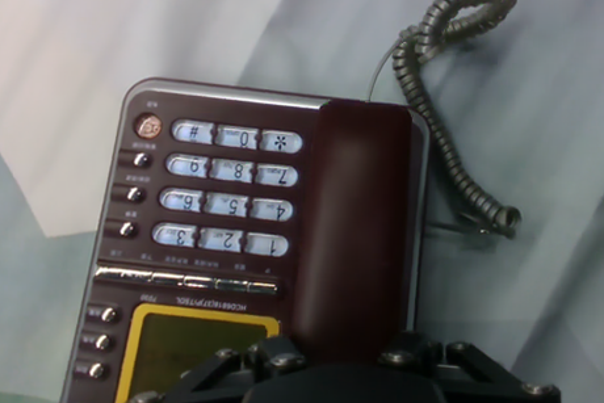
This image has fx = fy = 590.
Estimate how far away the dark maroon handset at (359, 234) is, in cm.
28.4
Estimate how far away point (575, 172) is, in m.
0.340
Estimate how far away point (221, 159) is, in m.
0.309
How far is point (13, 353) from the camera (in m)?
0.340
